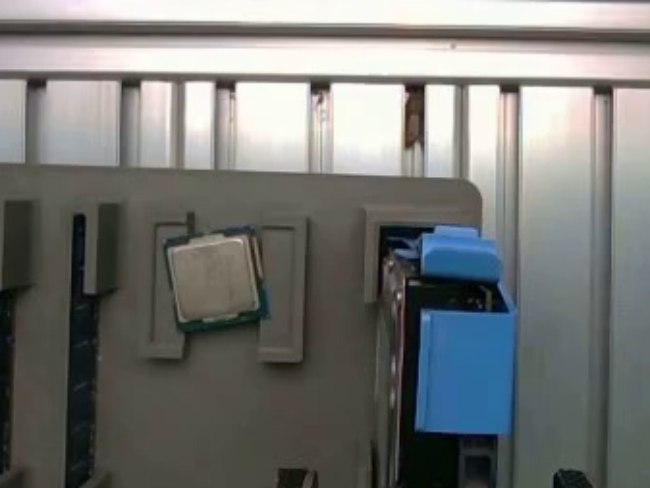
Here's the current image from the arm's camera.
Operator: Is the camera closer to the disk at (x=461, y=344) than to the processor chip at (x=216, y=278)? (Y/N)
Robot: Y
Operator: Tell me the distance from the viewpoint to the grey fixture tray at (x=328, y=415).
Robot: 0.319 m
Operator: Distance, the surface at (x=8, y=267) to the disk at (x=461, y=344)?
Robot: 0.209 m
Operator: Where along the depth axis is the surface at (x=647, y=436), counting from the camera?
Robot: 0.318 m
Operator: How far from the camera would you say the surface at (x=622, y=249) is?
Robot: 0.315 m
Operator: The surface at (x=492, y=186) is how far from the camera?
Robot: 0.318 m
